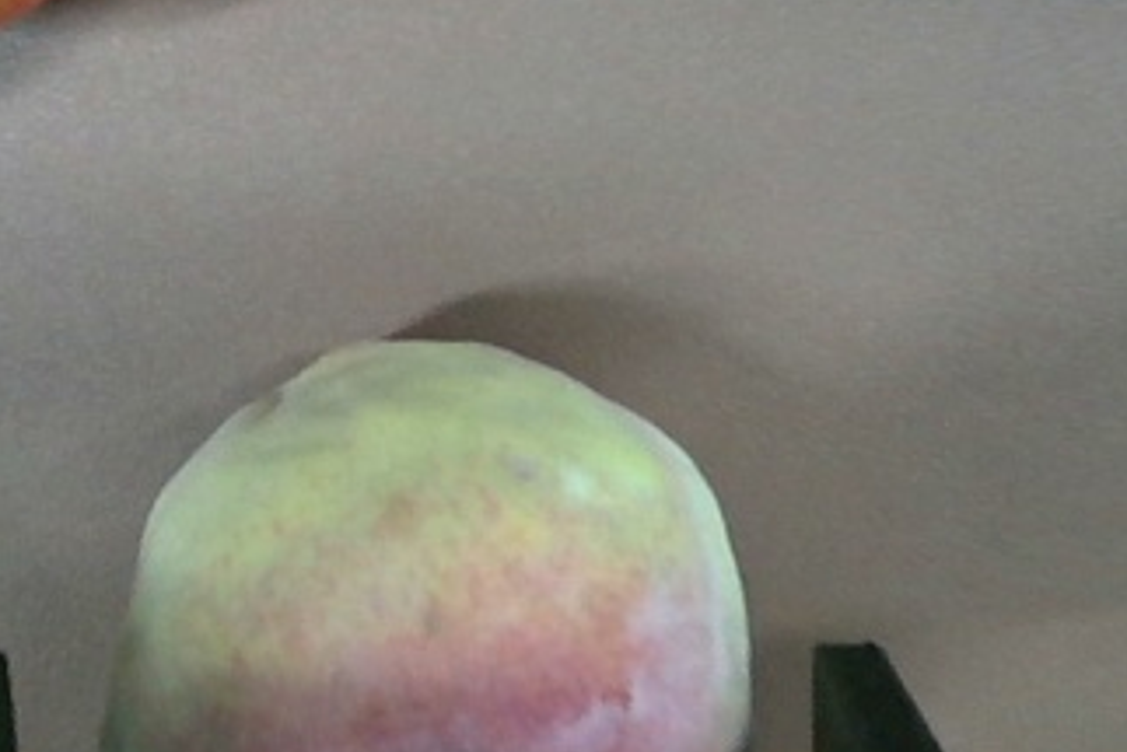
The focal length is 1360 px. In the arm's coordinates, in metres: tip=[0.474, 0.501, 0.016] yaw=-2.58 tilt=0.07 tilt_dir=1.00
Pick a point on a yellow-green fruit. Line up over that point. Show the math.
Yellow-green fruit: pixel (432, 680)
Spot straight below the gripper: (416, 673)
Error right in the picture ≈ 0.007 m
Error up in the picture ≈ 0.022 m
Picture right, in the arm's axes = (cos(yaw), sin(yaw)) = (cos(-2.58), sin(-2.58)) = (-0.846, -0.533)
Picture up, in the arm's axes = (-sin(yaw), cos(yaw)) = (0.533, -0.846)
Move = error right * picture right + error up * picture up = 0.007 * (-0.846, -0.533) + 0.022 * (0.533, -0.846) = (0.006, -0.022) m
Goal = tip + move = (0.474, 0.501) + (0.006, -0.022) = (0.480, 0.479) m
Length of the move = sqrt(0.006^2 + (-0.022)^2) = 0.023 m
Lined up already (within 0.02 m)? 0.023 >= 0.02, so no
